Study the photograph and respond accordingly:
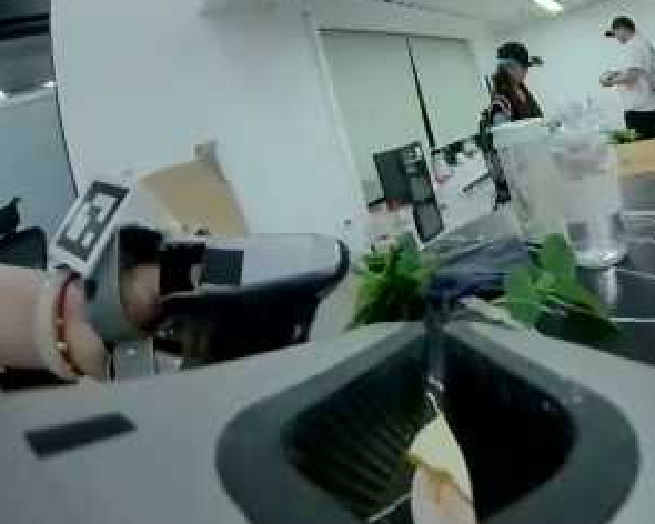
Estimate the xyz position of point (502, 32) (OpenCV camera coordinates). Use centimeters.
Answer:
(289.8, -391.0, 429.6)

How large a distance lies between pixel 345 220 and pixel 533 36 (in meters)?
4.661

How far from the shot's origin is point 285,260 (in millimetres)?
198

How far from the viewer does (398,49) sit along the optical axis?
3868 millimetres

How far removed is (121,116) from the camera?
2.276 m

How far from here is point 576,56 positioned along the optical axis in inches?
146.71

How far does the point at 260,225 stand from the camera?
298.4 cm

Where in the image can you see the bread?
(436, 476)

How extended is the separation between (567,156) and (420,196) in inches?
123.74

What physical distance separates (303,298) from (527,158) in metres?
0.373

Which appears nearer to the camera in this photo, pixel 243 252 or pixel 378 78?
pixel 243 252

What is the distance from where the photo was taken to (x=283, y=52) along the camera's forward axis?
284.5 centimetres

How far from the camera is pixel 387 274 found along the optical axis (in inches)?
16.32

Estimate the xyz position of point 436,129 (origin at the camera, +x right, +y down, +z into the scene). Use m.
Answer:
(1.551, -1.910, 4.468)

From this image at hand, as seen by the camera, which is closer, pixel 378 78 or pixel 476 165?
pixel 378 78

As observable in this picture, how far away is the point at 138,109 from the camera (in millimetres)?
2332

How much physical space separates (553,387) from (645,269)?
1.217 ft

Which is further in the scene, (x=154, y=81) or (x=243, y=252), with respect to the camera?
(x=154, y=81)
